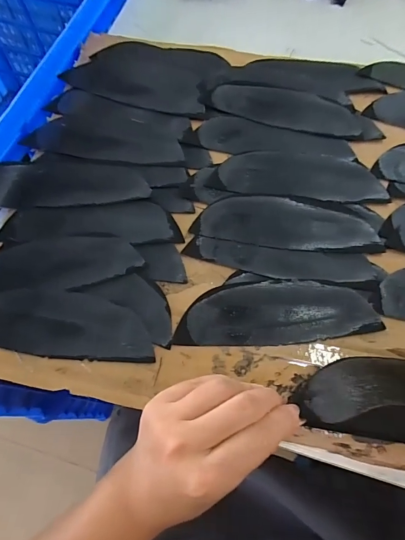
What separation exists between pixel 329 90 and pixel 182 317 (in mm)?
262

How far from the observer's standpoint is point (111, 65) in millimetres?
357

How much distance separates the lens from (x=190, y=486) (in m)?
0.187

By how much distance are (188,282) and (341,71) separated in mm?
268

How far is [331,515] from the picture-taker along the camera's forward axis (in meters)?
0.343

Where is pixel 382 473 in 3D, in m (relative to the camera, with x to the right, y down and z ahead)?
(0.117, 0.132, 0.231)

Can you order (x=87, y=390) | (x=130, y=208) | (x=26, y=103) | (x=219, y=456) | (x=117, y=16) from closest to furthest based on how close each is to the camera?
(x=219, y=456)
(x=87, y=390)
(x=130, y=208)
(x=26, y=103)
(x=117, y=16)

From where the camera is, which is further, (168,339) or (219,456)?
(168,339)

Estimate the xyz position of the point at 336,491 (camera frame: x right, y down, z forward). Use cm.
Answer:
(13.3, 21.9, 35.2)

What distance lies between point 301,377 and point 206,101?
0.852ft

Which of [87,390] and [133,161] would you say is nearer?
[87,390]

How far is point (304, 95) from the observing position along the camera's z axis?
342 millimetres

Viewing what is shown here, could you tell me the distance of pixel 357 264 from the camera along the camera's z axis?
27.8cm

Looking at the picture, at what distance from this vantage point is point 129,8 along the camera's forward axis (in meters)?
0.416

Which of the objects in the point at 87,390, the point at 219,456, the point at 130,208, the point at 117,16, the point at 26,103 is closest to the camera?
the point at 219,456

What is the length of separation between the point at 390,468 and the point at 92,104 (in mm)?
384

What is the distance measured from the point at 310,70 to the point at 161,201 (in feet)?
0.695

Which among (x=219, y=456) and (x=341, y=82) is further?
(x=341, y=82)

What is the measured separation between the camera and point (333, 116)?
0.329 meters

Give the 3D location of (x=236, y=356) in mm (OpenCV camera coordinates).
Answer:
(25, 63, 257)

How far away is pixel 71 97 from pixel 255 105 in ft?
0.590

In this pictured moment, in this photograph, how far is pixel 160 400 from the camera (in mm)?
220

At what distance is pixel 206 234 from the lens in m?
0.288
